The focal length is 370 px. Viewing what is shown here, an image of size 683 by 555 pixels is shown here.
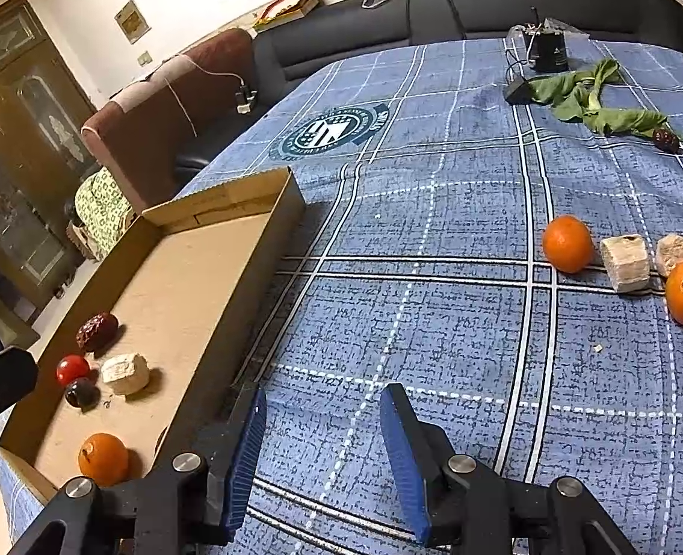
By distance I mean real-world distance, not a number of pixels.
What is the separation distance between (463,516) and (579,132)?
333 millimetres

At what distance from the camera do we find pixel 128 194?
142.2 cm

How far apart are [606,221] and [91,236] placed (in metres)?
2.504

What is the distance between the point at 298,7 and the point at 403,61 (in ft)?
3.693

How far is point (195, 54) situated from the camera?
1428 millimetres

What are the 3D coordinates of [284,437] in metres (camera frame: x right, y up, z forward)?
(-0.029, -0.083, 0.178)

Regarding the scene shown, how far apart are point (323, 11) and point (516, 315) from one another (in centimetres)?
158.3

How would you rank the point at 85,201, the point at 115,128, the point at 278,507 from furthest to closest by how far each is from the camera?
the point at 85,201, the point at 115,128, the point at 278,507

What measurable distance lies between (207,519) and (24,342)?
3341 millimetres

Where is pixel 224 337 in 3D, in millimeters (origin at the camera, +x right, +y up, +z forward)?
(-67, -35, 203)

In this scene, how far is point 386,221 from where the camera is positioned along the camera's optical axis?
0.270m

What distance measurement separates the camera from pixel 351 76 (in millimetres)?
560

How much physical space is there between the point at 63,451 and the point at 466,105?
50.6cm

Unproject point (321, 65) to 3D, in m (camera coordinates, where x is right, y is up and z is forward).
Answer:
(-0.071, 0.882, 1.359)

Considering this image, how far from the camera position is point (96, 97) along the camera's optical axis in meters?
2.571

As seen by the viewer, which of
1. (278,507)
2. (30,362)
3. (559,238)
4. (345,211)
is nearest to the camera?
(30,362)

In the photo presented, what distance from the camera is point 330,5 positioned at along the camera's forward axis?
1.276 metres

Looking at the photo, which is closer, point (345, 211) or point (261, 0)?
point (345, 211)

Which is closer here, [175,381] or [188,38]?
[175,381]

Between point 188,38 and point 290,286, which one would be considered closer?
point 290,286

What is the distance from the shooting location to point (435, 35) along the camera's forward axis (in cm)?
106.8

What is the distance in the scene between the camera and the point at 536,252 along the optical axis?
202mm

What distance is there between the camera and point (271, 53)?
144.8 centimetres
